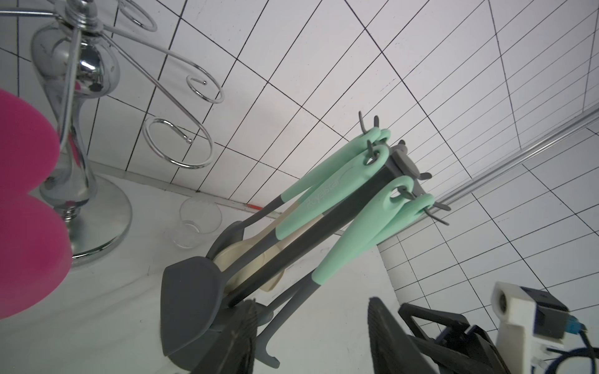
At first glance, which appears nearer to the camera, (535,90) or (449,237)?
(535,90)

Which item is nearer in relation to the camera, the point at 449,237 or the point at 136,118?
the point at 136,118

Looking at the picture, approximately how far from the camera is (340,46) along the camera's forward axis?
0.36m

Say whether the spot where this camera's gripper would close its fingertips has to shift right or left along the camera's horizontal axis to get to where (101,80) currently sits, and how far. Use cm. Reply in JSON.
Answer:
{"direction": "left", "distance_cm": 16.8}

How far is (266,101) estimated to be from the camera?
0.41 metres

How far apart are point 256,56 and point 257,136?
0.15m

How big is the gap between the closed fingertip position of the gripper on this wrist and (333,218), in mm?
92

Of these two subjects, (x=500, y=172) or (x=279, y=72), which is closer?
(x=279, y=72)

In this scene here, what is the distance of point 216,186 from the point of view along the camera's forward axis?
525mm

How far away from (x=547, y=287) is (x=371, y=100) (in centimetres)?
70.4

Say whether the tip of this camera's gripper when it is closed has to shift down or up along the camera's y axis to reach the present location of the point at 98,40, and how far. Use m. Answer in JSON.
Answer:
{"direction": "up", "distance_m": 0.153}

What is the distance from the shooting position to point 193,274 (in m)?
0.26

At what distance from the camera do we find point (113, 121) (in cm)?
37.4

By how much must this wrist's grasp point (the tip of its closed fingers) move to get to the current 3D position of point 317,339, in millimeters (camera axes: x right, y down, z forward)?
(17, 282, 396)

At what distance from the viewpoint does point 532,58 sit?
1.446 ft

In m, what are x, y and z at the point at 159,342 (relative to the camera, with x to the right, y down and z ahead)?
(-0.220, 0.210, 0.306)

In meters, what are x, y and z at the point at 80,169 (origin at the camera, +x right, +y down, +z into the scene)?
(-0.266, -0.020, 0.244)

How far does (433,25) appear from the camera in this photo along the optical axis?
14.06 inches

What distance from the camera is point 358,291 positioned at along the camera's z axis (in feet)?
2.28

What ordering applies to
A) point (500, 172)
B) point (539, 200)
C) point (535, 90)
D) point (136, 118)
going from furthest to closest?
point (500, 172), point (539, 200), point (535, 90), point (136, 118)

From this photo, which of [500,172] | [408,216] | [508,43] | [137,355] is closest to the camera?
[408,216]

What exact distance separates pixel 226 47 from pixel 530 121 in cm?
79.0

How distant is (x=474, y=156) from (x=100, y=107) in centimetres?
91.9

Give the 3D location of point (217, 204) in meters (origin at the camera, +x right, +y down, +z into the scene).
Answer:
(-0.219, 0.038, 0.502)

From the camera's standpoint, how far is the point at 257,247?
20.1 cm

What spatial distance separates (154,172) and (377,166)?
0.48m

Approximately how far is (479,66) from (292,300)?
54.4 cm
